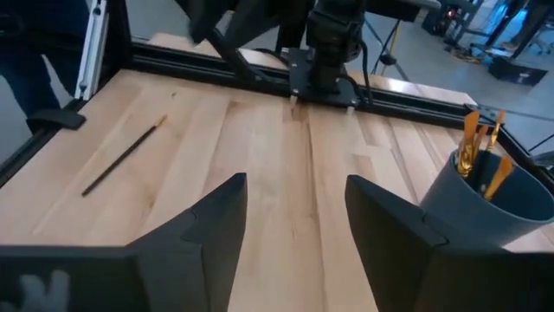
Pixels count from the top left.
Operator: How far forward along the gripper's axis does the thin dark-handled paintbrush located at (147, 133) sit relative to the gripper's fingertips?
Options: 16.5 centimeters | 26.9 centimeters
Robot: 26.9 centimeters
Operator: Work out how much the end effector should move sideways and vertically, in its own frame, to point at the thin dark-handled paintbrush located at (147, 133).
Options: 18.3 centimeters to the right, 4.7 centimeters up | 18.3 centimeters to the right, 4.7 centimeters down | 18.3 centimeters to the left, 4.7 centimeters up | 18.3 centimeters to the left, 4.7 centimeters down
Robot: 18.3 centimeters to the left, 4.7 centimeters down
